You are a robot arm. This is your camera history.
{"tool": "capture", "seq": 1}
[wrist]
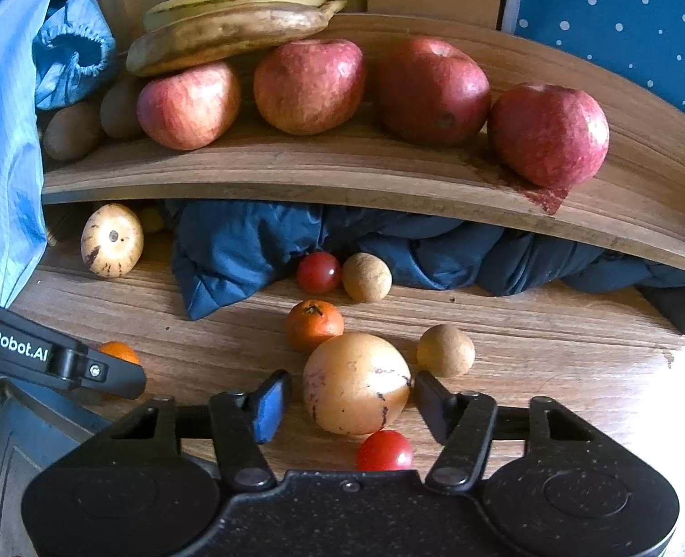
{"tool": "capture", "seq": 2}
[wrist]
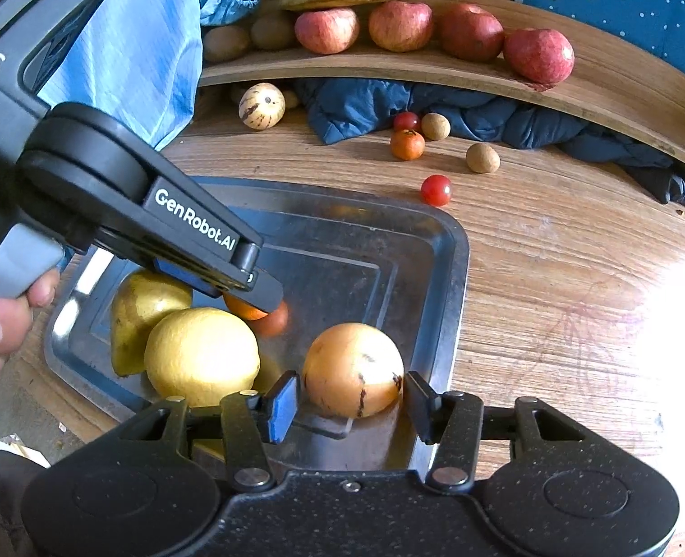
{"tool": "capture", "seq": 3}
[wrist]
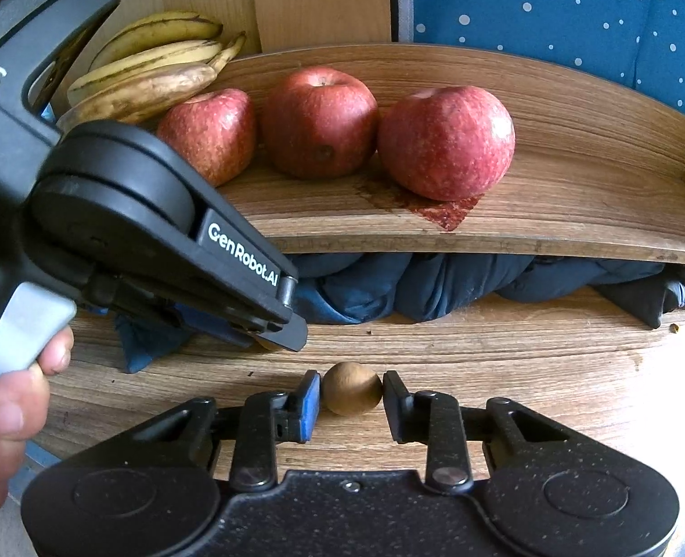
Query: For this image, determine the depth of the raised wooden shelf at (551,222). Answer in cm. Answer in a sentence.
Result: The raised wooden shelf at (551,222) sits 15.2 cm from the camera.
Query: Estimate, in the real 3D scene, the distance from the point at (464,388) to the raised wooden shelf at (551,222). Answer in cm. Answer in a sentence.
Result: The Euclidean distance from the point at (464,388) to the raised wooden shelf at (551,222) measures 10.1 cm.
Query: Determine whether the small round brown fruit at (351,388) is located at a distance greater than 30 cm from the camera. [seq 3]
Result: no
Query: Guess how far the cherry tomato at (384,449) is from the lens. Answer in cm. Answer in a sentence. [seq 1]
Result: The range from the camera to the cherry tomato at (384,449) is 12.5 cm.
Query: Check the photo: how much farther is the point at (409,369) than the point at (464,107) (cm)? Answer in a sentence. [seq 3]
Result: Measured from the camera, the point at (409,369) sits behind the point at (464,107) by 4.8 cm.
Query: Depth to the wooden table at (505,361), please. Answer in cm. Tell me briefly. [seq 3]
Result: The depth of the wooden table at (505,361) is 17.1 cm.
